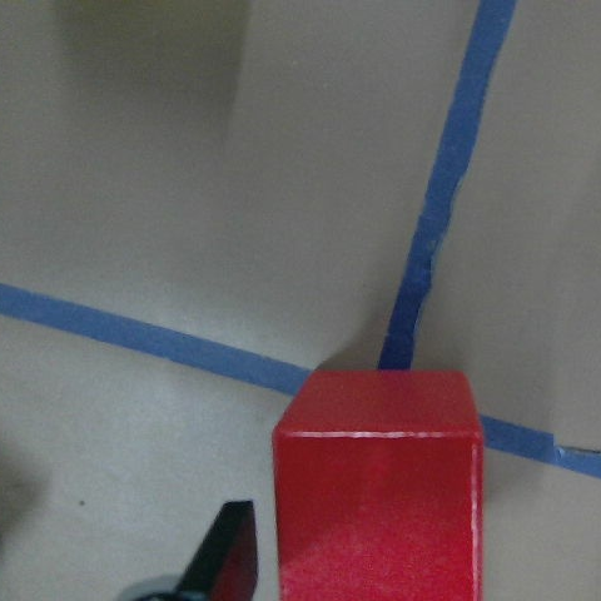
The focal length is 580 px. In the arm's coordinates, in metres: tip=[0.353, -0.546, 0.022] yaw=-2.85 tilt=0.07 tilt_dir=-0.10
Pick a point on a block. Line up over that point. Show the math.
Block: at (446, 564)
Where the gripper would land: (428, 510)
Gap right in the image ≈ 0.004 m
Gap up in the image ≈ -0.003 m
Image right, in the arm's axes = (cos(yaw), sin(yaw)) = (cos(-2.85), sin(-2.85)) = (-0.958, -0.287)
Image up, in the arm's axes = (-sin(yaw), cos(yaw)) = (0.287, -0.958)
Move = gap right × image right + gap up × image up = 0.004 × (-0.958, -0.287) + (-0.003) × (0.287, -0.958) = (-0.005, 0.002) m
New position = tip + move = (0.353, -0.546) + (-0.005, 0.002) = (0.348, -0.544) m
Length of the move = √((-0.005)² + 0.002²) = 0.005 m
Lined up before the move (within 0.02 m)? 0.005 < 0.02, so yes
